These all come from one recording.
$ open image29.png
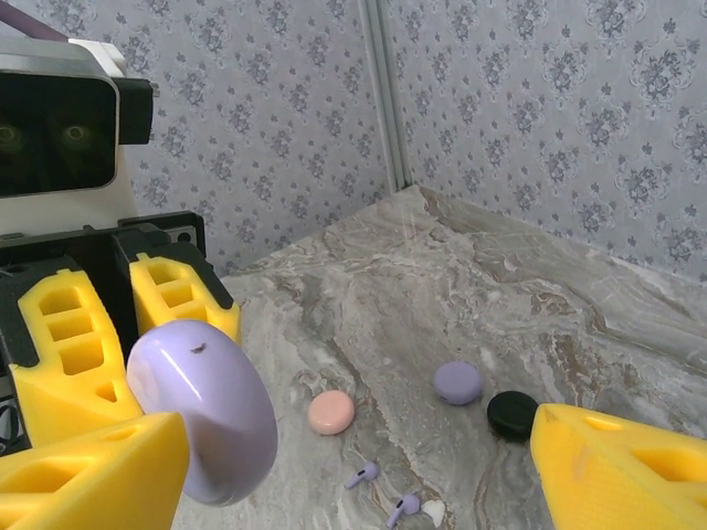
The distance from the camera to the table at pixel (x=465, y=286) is 59.5 centimeters.
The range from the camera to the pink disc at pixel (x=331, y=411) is 44.2 centimeters.
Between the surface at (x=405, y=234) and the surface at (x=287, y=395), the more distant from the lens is the surface at (x=405, y=234).
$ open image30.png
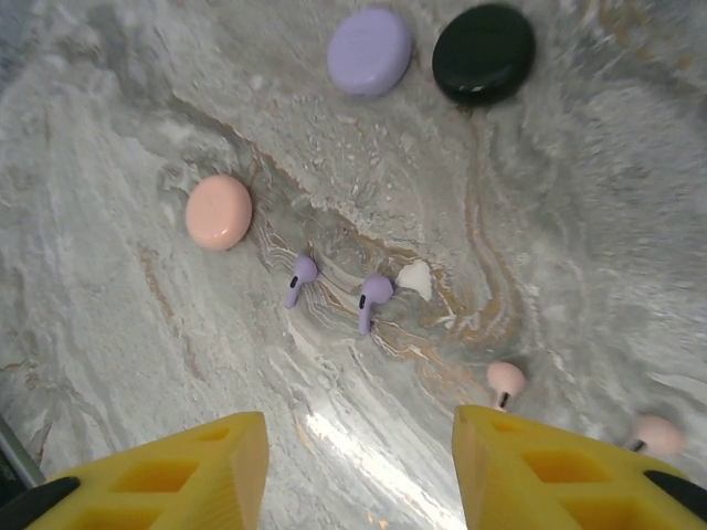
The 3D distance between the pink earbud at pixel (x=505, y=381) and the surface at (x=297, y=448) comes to 12.7 centimeters.
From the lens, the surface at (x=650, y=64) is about 18.7 centimeters away.
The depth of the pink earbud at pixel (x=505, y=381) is 19.1 centimeters.
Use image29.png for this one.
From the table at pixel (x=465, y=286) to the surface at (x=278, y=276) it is 30.4 centimeters.
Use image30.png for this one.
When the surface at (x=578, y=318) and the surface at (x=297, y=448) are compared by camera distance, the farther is the surface at (x=297, y=448).
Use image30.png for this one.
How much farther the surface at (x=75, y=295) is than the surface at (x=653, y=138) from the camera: 18.4 centimeters.
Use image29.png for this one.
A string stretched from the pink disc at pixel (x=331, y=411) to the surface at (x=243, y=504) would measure 11.6 centimeters.
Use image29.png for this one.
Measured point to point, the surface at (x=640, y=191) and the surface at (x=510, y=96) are 22.6 centimeters apart.
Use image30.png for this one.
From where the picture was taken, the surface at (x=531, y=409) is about 19.4 centimeters away.
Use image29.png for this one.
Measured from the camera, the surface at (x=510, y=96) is 63.8 centimeters away.
